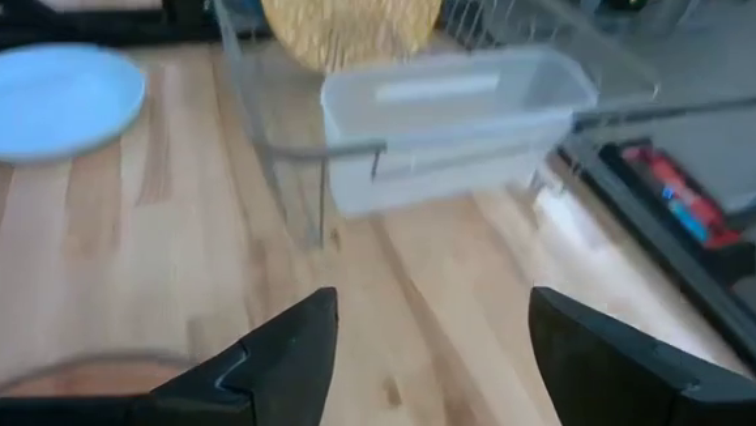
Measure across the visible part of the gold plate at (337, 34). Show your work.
Actual span ≈ 18.6 cm
Edges: (276, 35), (428, 35)
Span in the image = 428 − 276 = 152 px
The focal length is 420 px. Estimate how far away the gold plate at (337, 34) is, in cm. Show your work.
Distance = focal length × actual span / span in the image = 420 × 18.6 / 152 = 51.4 cm
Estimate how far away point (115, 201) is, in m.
0.372
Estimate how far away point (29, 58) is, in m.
0.466
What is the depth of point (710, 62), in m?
2.638
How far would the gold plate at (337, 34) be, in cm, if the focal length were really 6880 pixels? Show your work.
Distance = focal length × actual span / span in the image = 6880 × 18.6 / 152 = 841.9 cm
